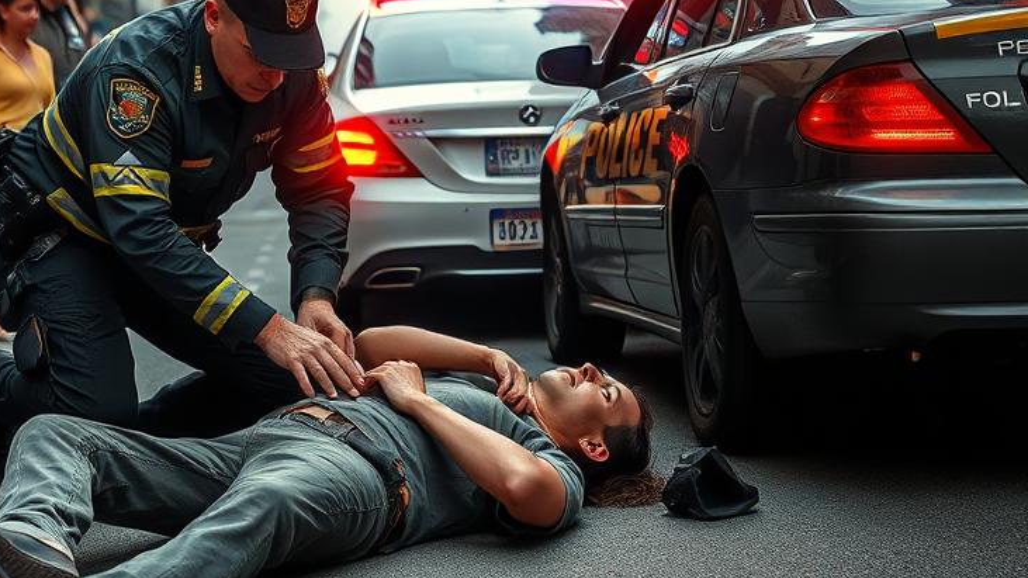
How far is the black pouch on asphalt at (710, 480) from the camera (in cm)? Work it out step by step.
Endpoints: (661, 493), (759, 493)
True size ≈ 23.4 cm
Size in pixels = 759 - 661 = 98 px
Focal length ≈ 2170 px
Depth = focal length * true size / size in pixels = 2170 * 23.4 / 98 = 518.1 cm
